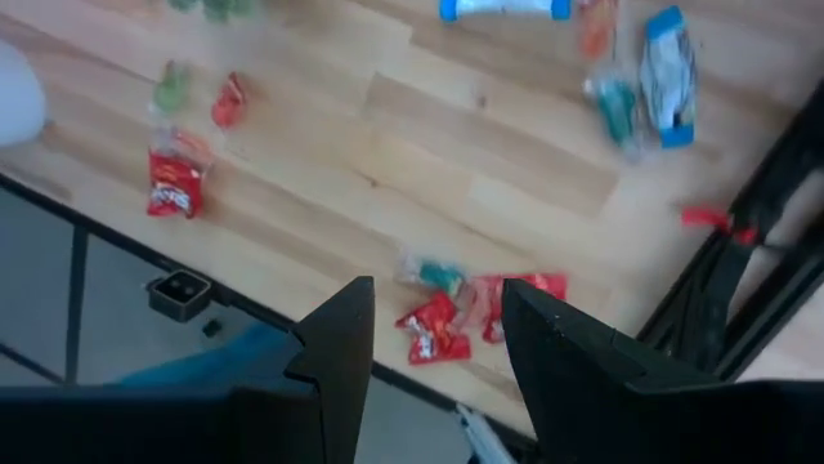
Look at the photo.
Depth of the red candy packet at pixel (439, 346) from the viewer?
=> approximately 0.405m
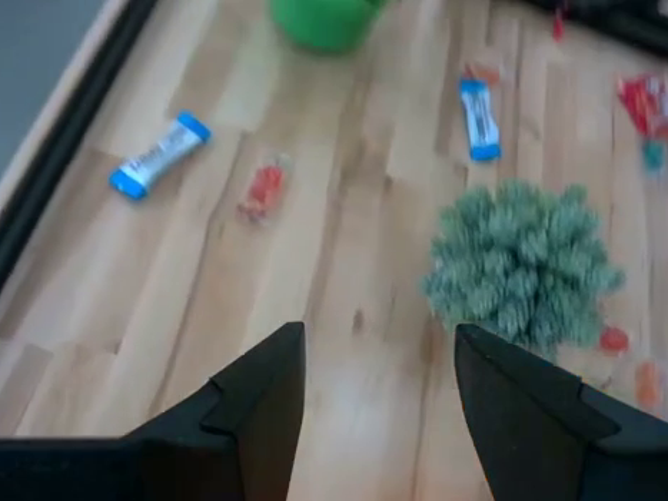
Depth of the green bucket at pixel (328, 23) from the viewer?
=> approximately 0.447m
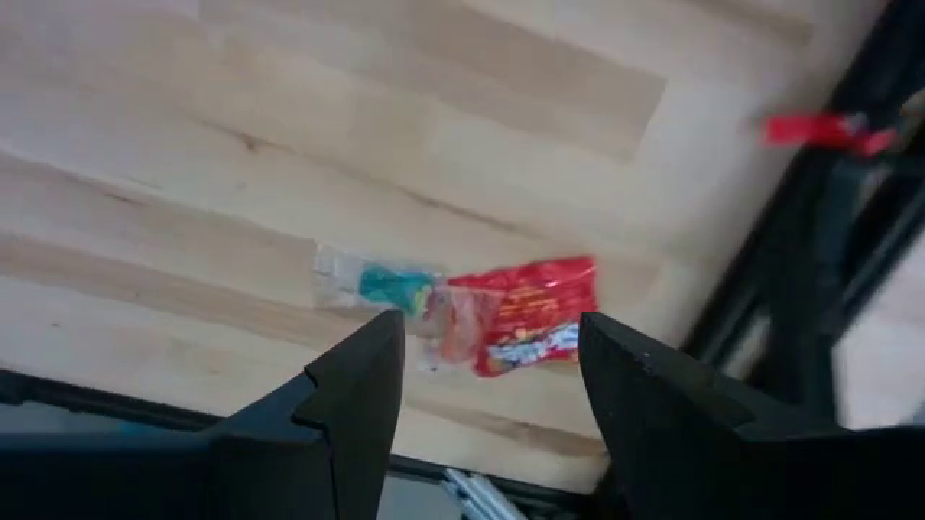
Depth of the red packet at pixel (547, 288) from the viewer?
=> approximately 0.262m
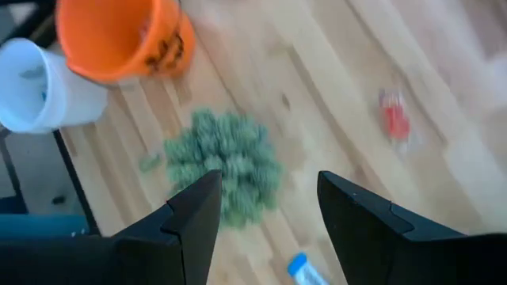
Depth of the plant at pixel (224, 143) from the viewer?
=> approximately 0.285m
